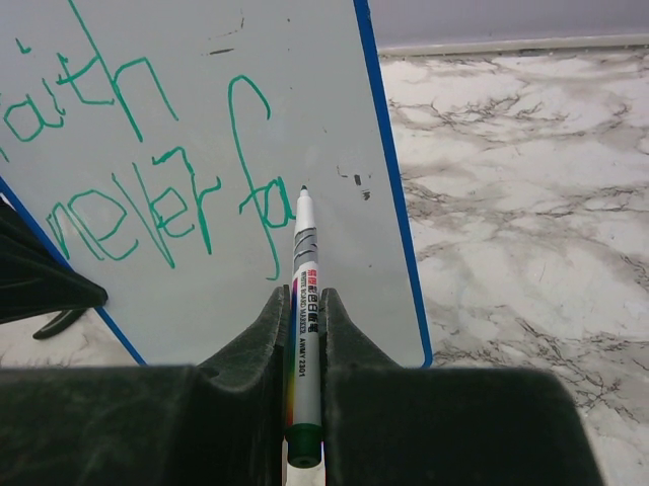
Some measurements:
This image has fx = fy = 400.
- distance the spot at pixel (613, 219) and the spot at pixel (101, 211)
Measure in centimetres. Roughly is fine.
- about 39 centimetres
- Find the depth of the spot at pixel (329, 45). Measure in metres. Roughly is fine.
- about 0.17 metres
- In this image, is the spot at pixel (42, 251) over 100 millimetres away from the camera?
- yep
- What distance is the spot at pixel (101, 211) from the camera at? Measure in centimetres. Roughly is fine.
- about 22 centimetres
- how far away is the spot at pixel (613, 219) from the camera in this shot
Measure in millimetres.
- about 337 millimetres
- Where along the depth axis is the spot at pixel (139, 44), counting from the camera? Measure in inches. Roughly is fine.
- about 7 inches
